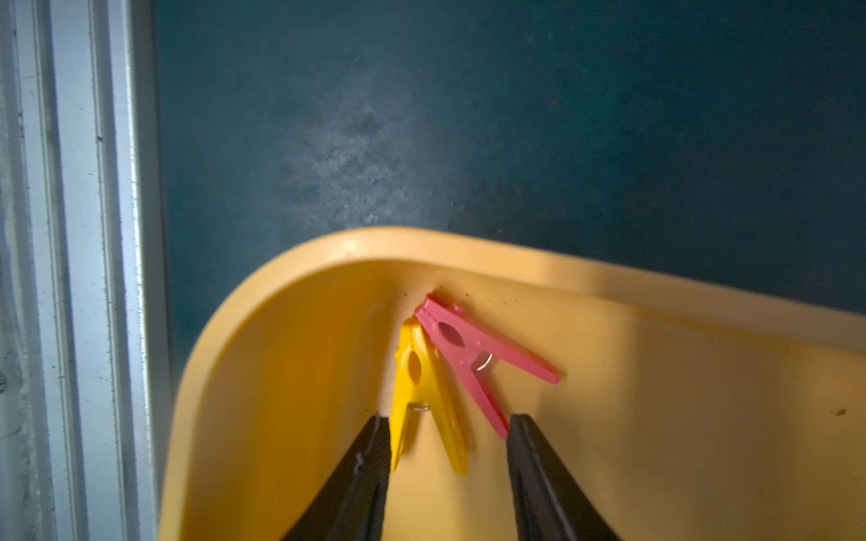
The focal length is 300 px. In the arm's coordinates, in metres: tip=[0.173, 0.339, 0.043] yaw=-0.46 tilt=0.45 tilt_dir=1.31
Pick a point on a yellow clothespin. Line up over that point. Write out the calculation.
Yellow clothespin: at (422, 393)
Going straight down, the gripper lands at: (453, 395)
Error right in the image ≈ -0.013 m
Error up in the image ≈ 0.001 m
Image right, in the arm's axes = (cos(yaw), sin(yaw)) = (cos(-0.46), sin(-0.46)) = (0.896, -0.444)
Image up, in the arm's axes = (-sin(yaw), cos(yaw)) = (0.444, 0.896)
Move = error right × image right + error up × image up = -0.013 × (0.896, -0.444) + 0.001 × (0.444, 0.896) = (-0.011, 0.007) m
New position = tip + move = (0.173, 0.339) + (-0.011, 0.007) = (0.162, 0.346) m
Distance to move = √((-0.011)² + 0.007²) = 0.013 m
Lined up before moving (within 0.02 m)? 0.013 < 0.02, so yes
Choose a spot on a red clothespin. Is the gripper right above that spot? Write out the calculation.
Red clothespin: at (473, 356)
Going straight down, the gripper lands at: (453, 395)
Error right in the image ≈ 0.008 m
Error up in the image ≈ 0.017 m
Image right, in the arm's axes = (cos(yaw), sin(yaw)) = (cos(-0.46), sin(-0.46)) = (0.896, -0.444)
Image up, in the arm's axes = (-sin(yaw), cos(yaw)) = (0.444, 0.896)
Move = error right × image right + error up × image up = 0.008 × (0.896, -0.444) + 0.017 × (0.444, 0.896) = (0.015, 0.012) m
New position = tip + move = (0.173, 0.339) + (0.015, 0.012) = (0.188, 0.351) m
Distance to move = √(0.015² + 0.012²) = 0.019 m
Lined up (within 0.02 m)? 0.019 < 0.02, so yes
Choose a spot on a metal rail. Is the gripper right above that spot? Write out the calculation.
Metal rail: at (84, 281)
Going straight down, the gripper lands at: (453, 395)
Error right in the image ≈ -0.181 m
Error up in the image ≈ 0.042 m
Image right, in the arm's axes = (cos(yaw), sin(yaw)) = (cos(-0.46), sin(-0.46)) = (0.896, -0.444)
Image up, in the arm's axes = (-sin(yaw), cos(yaw)) = (0.444, 0.896)
Move = error right × image right + error up × image up = -0.181 × (0.896, -0.444) + 0.042 × (0.444, 0.896) = (-0.144, 0.118) m
New position = tip + move = (0.173, 0.339) + (-0.144, 0.118) = (0.029, 0.457) m
Distance to move = √((-0.144)² + 0.118²) = 0.186 m
Lined up (within 0.02 m)? 0.186 ≥ 0.02, so no
